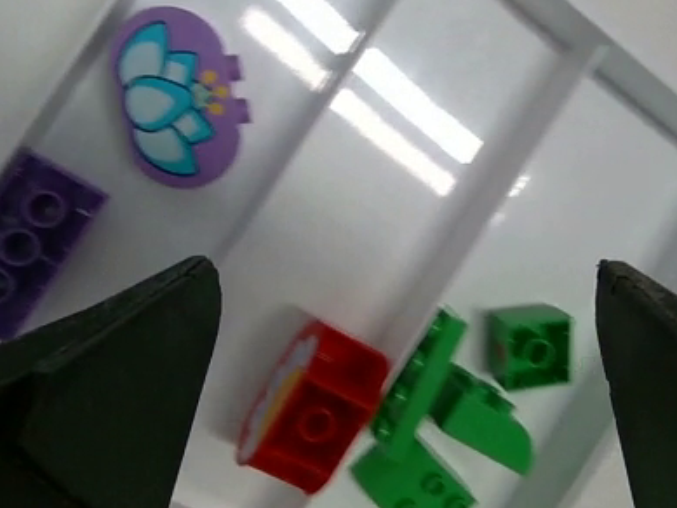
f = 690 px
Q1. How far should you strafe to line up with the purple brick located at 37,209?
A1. About 13 cm left.

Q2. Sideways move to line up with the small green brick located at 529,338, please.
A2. Should be 5 cm right.

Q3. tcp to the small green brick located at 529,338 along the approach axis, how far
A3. 6 cm forward.

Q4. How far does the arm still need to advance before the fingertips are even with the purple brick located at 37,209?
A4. Roughly 7 cm.

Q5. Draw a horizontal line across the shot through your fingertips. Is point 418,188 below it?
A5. No.

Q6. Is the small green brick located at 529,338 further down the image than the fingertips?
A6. Yes.

